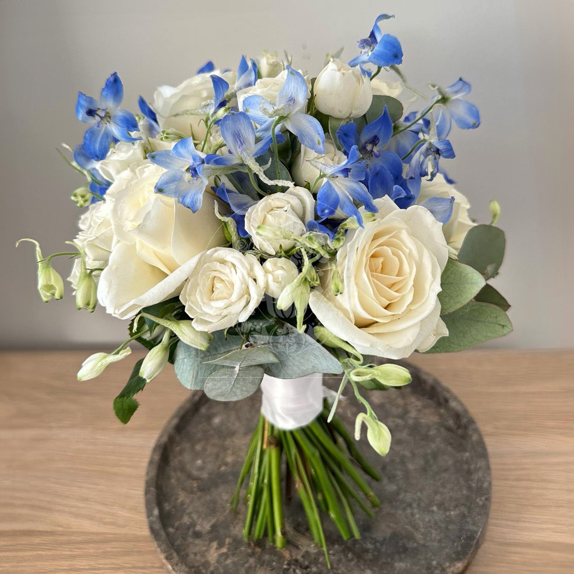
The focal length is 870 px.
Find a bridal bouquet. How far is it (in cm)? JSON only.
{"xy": [283, 255], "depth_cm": 44.9}
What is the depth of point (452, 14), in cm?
51.6
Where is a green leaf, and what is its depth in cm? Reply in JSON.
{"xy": [471, 326], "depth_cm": 50.5}
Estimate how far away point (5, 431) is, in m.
0.74
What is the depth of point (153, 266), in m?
0.46
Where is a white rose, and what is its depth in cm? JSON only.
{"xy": [386, 283], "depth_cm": 45.2}
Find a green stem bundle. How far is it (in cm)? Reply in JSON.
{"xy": [308, 476], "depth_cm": 59.1}
